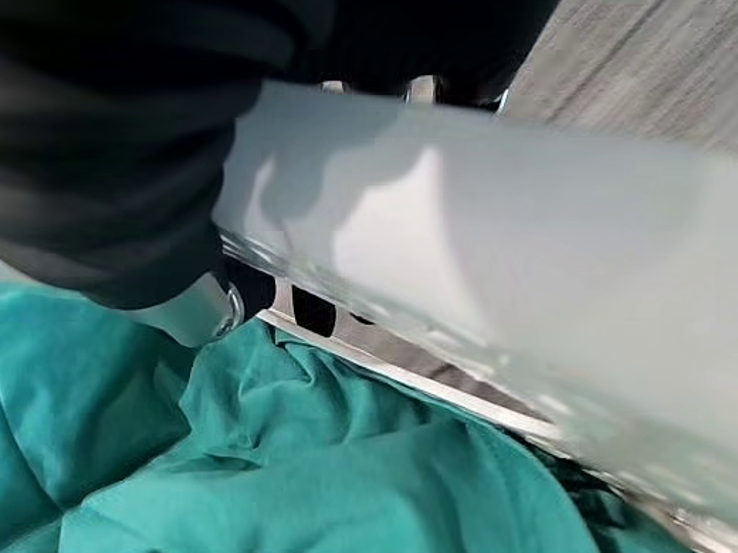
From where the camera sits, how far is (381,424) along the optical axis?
14.1 centimetres

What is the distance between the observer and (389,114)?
0.064m

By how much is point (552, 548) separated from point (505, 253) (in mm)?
98

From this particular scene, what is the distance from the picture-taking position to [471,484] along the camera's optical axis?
0.407 ft

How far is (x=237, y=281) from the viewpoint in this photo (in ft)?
0.285

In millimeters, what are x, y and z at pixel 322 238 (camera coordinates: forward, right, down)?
(68, -7, -6)

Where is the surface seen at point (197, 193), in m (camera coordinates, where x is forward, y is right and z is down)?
(0.062, -0.024, -0.012)

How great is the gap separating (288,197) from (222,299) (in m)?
0.028

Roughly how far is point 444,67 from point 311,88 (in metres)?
0.027

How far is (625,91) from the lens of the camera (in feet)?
2.438

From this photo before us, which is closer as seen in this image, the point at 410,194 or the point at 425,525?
the point at 410,194

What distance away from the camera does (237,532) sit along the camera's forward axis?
0.116m

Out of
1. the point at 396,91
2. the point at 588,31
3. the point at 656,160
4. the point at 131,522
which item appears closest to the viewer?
the point at 656,160

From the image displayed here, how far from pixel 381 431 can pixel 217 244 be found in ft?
0.293

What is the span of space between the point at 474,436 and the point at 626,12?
87.7cm

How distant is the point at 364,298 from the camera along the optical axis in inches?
2.78

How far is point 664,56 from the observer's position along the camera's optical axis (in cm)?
73.6

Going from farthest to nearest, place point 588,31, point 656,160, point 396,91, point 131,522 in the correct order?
point 588,31 → point 131,522 → point 396,91 → point 656,160

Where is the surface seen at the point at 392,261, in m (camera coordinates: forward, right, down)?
(0.064, 0.003, -0.002)

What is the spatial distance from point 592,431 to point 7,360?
0.154 meters

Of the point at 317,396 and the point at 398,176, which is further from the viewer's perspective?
the point at 317,396

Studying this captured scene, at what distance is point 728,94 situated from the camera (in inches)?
26.95

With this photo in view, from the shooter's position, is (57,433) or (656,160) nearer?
(656,160)
